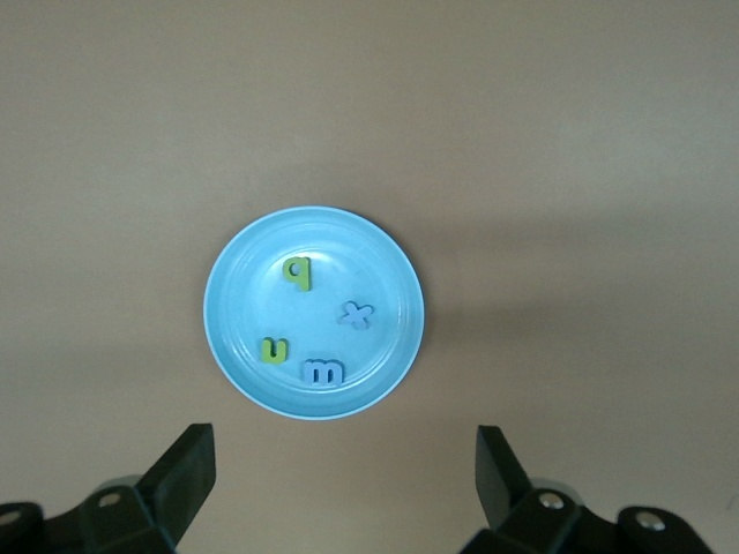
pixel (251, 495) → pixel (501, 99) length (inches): 18.1
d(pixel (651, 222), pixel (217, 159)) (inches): 16.0
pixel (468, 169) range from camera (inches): 16.1
